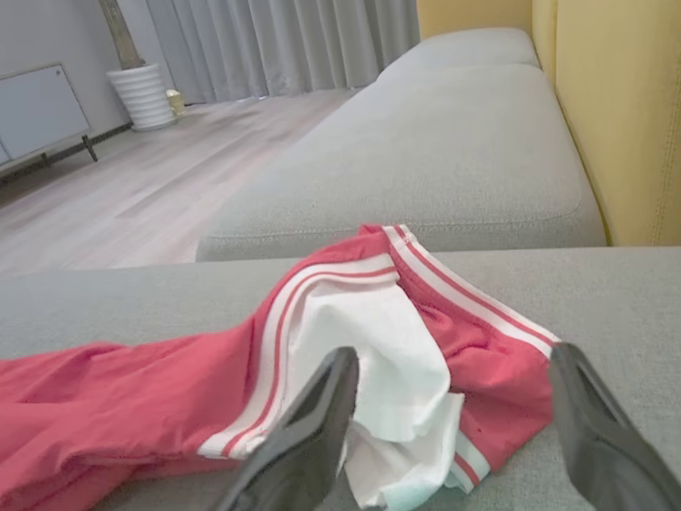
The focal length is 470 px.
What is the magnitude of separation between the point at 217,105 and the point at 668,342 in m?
4.193

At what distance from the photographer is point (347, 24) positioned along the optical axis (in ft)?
12.243

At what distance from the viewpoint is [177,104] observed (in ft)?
12.729

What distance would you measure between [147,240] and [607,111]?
1513mm

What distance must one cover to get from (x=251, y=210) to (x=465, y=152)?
1.045 ft

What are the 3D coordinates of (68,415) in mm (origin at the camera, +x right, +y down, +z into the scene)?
(-134, 81, 258)

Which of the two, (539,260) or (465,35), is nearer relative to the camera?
(539,260)

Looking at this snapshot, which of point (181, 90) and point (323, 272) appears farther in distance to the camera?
point (181, 90)

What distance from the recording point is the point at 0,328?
0.479 meters

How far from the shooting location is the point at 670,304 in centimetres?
28.4

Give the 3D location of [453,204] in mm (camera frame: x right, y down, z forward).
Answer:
(142, -66, 600)

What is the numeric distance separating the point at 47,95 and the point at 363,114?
2.309m

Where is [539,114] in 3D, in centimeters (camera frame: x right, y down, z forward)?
(37.6, -27.4, 89.0)

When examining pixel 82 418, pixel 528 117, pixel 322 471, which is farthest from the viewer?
pixel 528 117

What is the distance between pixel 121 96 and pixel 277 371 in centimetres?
378.8

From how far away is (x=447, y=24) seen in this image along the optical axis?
2.657m

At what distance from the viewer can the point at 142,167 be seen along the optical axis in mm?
2683

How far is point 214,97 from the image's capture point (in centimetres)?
432.6

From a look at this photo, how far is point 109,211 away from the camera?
2141 millimetres

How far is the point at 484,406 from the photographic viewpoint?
0.731 ft

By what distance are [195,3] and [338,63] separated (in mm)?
1108

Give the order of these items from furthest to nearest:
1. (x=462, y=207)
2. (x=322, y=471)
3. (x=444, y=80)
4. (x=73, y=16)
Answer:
(x=73, y=16) → (x=444, y=80) → (x=462, y=207) → (x=322, y=471)

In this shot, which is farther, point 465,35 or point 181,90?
point 181,90
